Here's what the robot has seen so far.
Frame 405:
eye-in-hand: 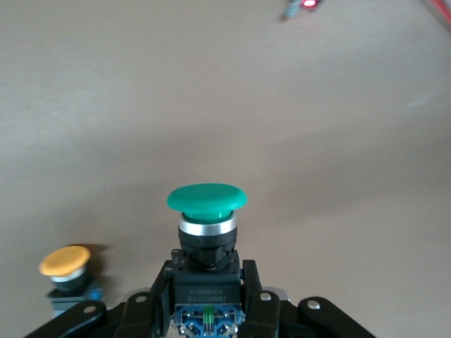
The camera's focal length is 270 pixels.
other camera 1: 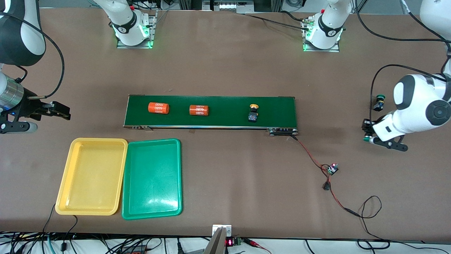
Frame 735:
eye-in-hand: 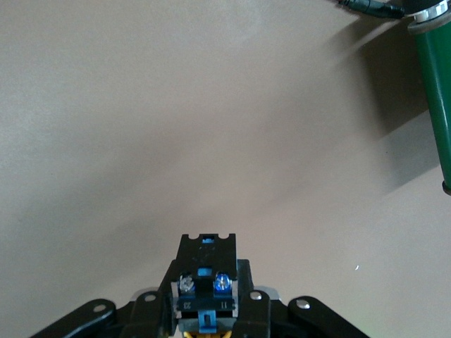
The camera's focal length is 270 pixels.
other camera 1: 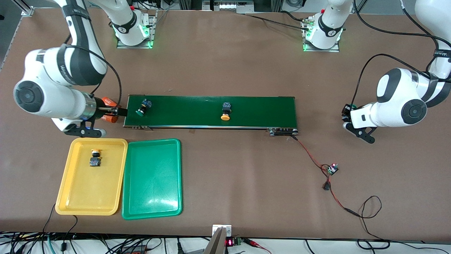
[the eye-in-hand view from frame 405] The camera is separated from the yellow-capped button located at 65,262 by 9.8 inches.
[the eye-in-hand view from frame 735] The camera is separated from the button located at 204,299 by 4.4 inches.
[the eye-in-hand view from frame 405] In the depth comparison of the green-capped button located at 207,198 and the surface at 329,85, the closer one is the green-capped button located at 207,198.
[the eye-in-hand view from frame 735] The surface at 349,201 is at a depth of 12.0 inches.
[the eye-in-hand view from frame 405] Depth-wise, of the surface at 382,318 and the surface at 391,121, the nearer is the surface at 391,121.
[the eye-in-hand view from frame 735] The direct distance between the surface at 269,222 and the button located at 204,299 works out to 7.6 inches.
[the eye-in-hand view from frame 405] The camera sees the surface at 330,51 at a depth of 8.6 inches.
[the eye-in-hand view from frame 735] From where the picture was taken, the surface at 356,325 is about 15.5 inches away.
